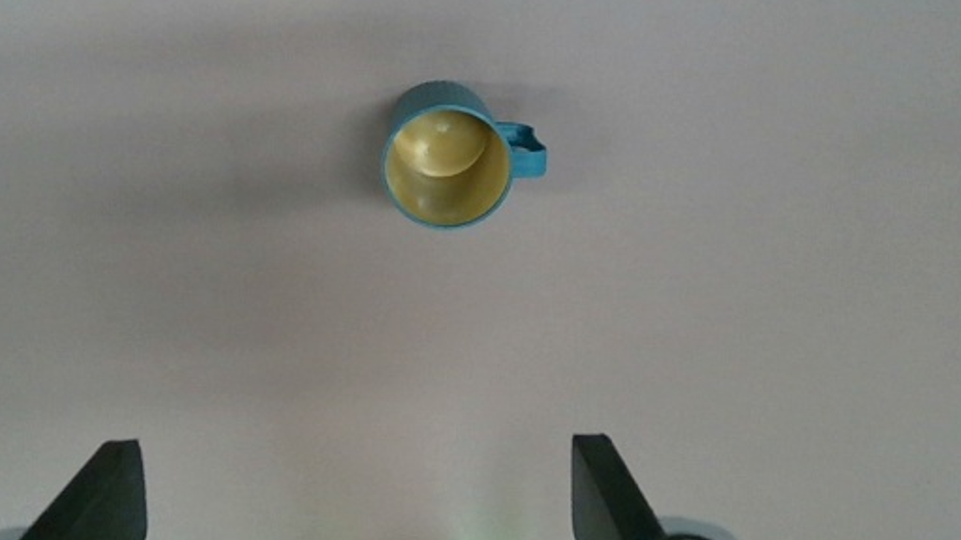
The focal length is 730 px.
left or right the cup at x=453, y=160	right
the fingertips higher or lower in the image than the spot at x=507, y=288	lower
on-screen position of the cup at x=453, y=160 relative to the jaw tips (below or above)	above
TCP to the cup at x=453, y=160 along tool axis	380 mm
